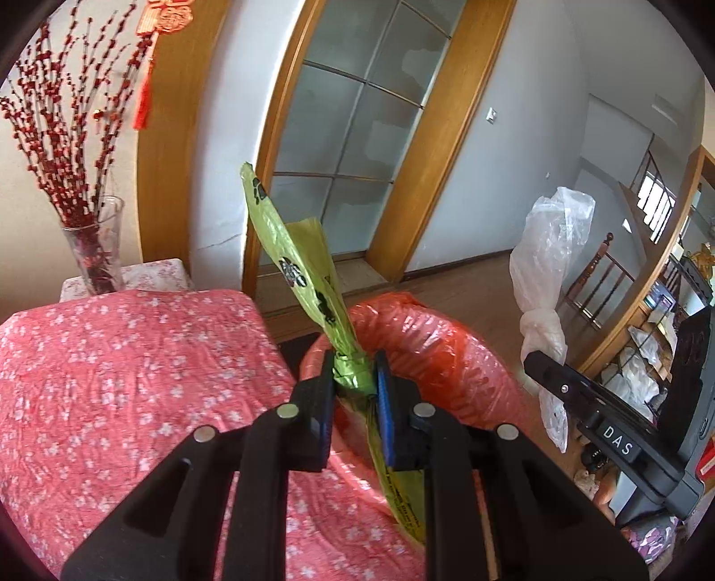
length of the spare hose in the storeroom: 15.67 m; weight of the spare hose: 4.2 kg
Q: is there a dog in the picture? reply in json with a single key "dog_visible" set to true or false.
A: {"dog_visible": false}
Q: If I'm looking through this camera, how far away is the bin @ column 452, row 357? Use m.
A: 0.389
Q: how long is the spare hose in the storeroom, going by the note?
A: the spare hose is 15.67 m long.
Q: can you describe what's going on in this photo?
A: a black gripper is holding a twisted green plastic bag in a home, above a round container lined with red plastic. a table with a pink floral cloth is on the left, with a vase of red-budded branches behind it. a second black gripper on the right has a whitish, see-through plastic bag, and there's a frosted glass door in the background.
Q: How far away from the viewer does the green bag @ column 294, row 264 sit? Use m.
A: 0.098
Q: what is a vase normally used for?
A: it's normally used to hold and display flowers or branches.
